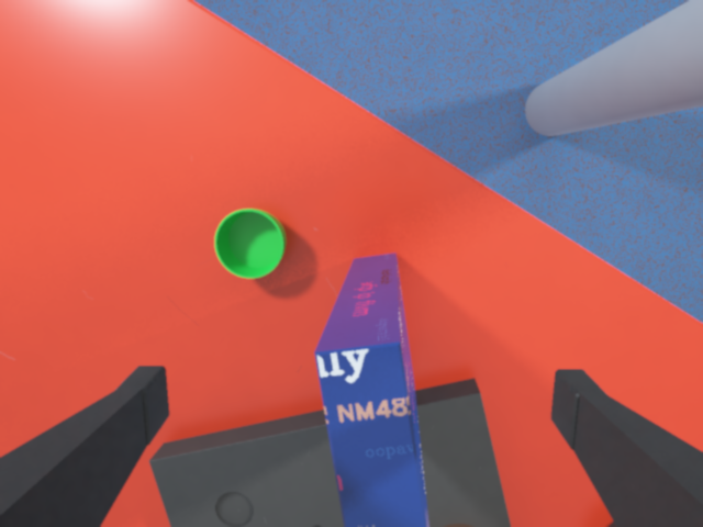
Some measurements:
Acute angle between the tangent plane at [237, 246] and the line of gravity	89°
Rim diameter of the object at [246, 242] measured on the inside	3.9 cm
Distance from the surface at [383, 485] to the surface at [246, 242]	20.1 cm
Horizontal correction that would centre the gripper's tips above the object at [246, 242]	7.7 cm
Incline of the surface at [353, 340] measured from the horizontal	90°
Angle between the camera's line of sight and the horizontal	79°
